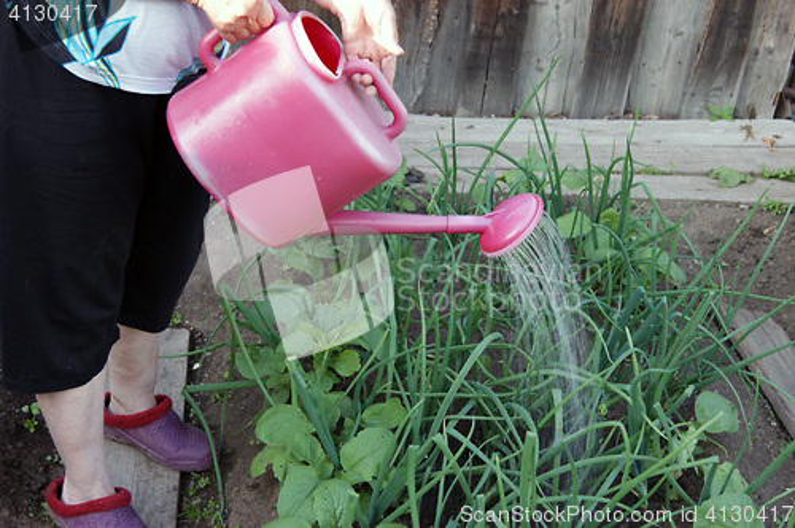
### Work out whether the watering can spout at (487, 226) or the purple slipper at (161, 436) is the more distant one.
purple slipper

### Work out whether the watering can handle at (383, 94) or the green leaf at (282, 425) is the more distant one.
green leaf

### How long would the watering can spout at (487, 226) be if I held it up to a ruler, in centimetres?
35

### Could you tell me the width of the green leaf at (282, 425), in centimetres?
7

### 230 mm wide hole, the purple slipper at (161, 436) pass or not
yes

